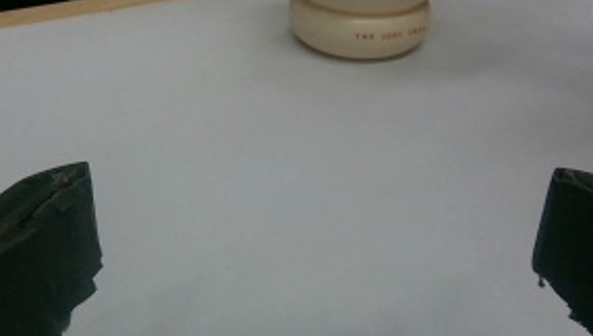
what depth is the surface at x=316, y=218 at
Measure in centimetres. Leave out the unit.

20.2

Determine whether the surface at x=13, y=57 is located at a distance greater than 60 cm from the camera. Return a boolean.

False

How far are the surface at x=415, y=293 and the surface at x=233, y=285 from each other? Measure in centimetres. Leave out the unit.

7.0

